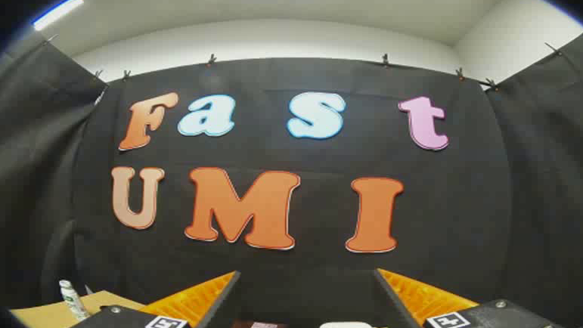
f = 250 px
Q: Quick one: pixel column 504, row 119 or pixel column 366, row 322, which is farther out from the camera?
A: pixel column 504, row 119
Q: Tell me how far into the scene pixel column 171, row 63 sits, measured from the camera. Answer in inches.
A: 59.9
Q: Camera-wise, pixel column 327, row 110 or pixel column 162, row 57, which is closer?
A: pixel column 327, row 110
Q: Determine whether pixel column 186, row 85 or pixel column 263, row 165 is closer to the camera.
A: pixel column 263, row 165
